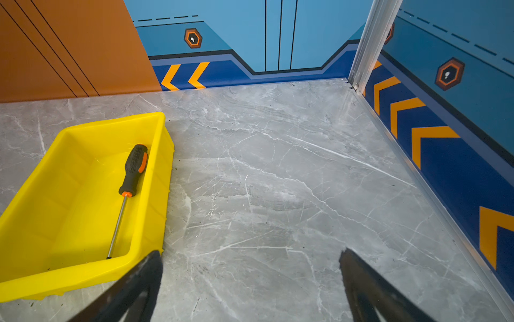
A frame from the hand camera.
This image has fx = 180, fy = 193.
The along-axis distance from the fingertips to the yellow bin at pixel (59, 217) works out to 14.7 cm.
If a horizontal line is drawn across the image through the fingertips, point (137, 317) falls below it.
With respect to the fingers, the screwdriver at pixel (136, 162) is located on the left.
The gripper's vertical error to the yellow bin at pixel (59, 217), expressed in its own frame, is 11.3 cm down.
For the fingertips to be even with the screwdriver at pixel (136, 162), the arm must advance 21.9 cm.
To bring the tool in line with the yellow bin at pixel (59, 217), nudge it left.
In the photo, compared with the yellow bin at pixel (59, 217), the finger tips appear lower.
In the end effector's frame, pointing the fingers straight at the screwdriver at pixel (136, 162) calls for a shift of 20.8 cm to the left and 6.1 cm down.
